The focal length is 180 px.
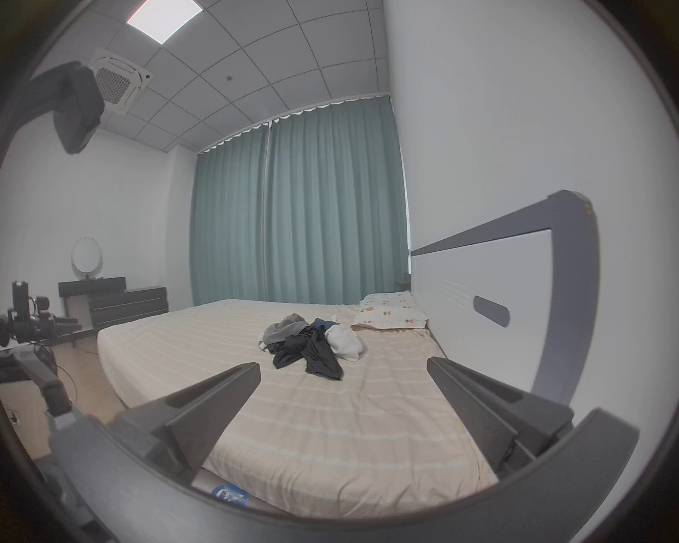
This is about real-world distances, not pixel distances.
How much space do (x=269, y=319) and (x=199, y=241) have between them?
2.330 m

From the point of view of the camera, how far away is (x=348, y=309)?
1.453 m

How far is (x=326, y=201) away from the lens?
6.565ft

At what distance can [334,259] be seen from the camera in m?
2.023

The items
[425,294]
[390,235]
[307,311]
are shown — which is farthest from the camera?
[390,235]

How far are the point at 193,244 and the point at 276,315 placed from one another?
2.441m

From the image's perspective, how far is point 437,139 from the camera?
581mm

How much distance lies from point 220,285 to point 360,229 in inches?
86.01

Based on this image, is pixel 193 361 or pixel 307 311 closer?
pixel 193 361

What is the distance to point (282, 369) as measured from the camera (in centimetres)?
61.7

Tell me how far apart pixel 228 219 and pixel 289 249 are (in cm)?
113.3

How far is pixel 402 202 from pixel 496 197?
1.671 meters

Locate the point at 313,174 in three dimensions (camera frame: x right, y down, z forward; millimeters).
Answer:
(-308, -1153, 2019)

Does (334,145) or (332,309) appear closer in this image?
(332,309)

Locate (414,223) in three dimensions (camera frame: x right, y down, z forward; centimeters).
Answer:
(60.0, -38.2, 137.8)

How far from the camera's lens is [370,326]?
97.0cm

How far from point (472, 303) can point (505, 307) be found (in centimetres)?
15.2

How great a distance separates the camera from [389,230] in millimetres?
1878

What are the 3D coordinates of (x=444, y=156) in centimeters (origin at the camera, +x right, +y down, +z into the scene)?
(39.0, -42.7, 55.1)

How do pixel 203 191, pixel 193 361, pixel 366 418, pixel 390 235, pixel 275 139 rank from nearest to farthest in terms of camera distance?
pixel 366 418 → pixel 193 361 → pixel 390 235 → pixel 275 139 → pixel 203 191

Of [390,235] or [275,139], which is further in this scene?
[275,139]

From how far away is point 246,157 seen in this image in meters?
2.239

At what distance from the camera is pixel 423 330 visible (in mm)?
873
